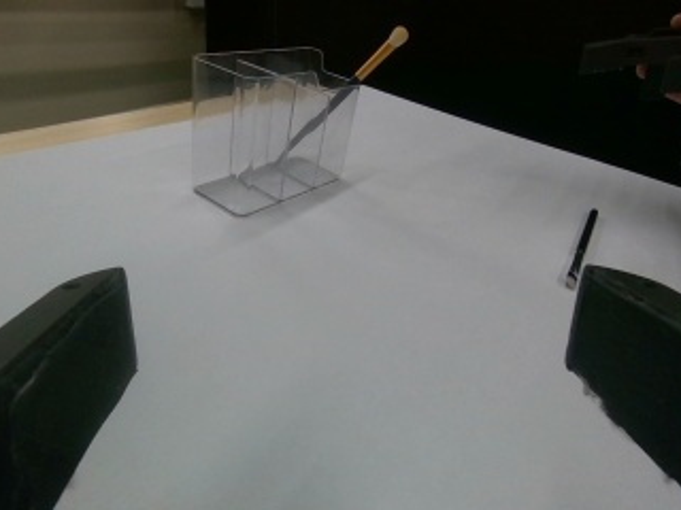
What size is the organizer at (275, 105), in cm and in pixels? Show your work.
Physical size ~ 12.4 cm
Edges: (274, 49), (274, 202)
Size in pixels = 202 - 49 = 153 px
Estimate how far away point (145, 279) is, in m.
0.269
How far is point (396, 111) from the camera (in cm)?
63.2
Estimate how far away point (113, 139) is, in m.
0.425
